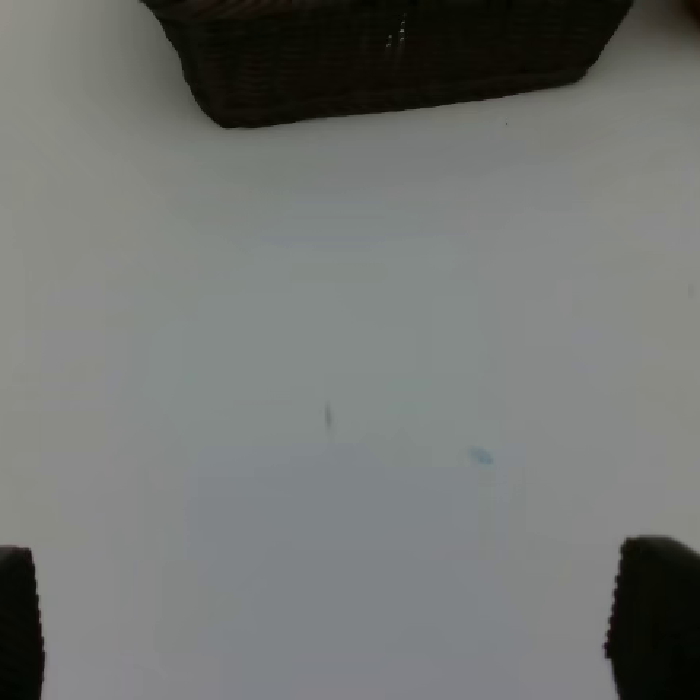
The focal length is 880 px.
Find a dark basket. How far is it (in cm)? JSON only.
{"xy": [264, 61], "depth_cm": 48.1}
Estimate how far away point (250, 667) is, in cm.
34.8
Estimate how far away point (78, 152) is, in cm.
52.0
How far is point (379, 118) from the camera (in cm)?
53.6
